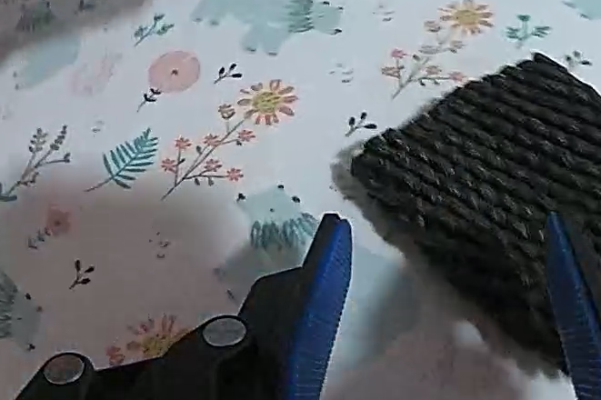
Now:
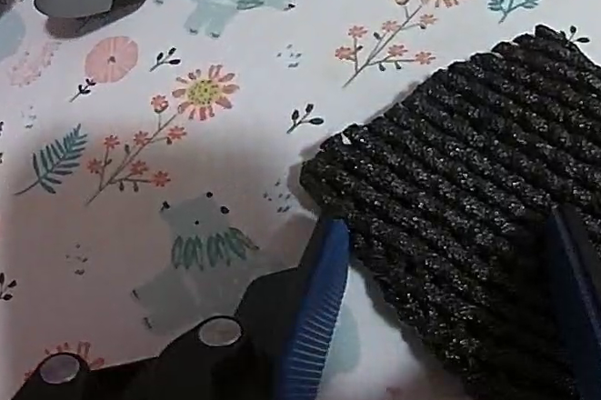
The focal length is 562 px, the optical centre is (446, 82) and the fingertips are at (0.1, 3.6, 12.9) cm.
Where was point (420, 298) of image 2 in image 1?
[466, 261]
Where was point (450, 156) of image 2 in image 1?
[469, 154]
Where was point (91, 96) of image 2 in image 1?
[157, 104]
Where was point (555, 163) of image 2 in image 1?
[555, 157]
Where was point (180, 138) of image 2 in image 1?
[249, 140]
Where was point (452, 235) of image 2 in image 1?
[477, 212]
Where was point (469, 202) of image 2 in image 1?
[486, 189]
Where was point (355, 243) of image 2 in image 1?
[400, 220]
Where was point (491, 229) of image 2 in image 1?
[504, 210]
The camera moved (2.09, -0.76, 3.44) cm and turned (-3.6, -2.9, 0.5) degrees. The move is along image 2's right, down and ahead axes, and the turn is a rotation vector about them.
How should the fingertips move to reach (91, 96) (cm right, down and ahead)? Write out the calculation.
In image 1: (157, 104)
Lens distortion: too large to triangulate
Estimated depth ~ 15.9 cm
Right of the camera ~ -11.7 cm
Down from the camera ~ 0.5 cm
From the fingertips = (right, down, depth) - fingertips = (-11.7, 0.5, 15.9) - (0.1, 3.6, 12.9) = (-11.8, -3.1, 3.0) cm
If I closed now, would that point be between the fingertips? no
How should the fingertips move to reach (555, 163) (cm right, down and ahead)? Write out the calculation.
In image 1: (555, 157)
Lens distortion: small
Corrected for the turn = (555, 157) rotated by (3.6, 2.9, -0.5) degrees = (585, 121)
Shift in y = 121 - 163 = -42 px
Pixels from centre = 121 - 82 = 39 px
Depth = (focal length * move down - pixels from centre * move ahead) / shift = (562 * (-0.76) - 39 * 3.44) / (-42) = (-427.12 - 134.16) / (-42) = -561.28 / (-42) = 13.4 cm
Right of the camera = (x - centre x) * depth / focal length = (555 - 446) * 13.4 / 562 = 2.6 cm
Down from the camera = (y - centre y) * depth / focal length = (163 - 82) * 13.4 / 562 = 1.9 cm
From the fingertips = (right, down, depth) - fingertips = (2.6, 1.9, 13.4) - (0.1, 3.6, 12.9) = (2.5, -1.7, 0.5) cm
If I closed now, would that point be between the fingertips? maybe
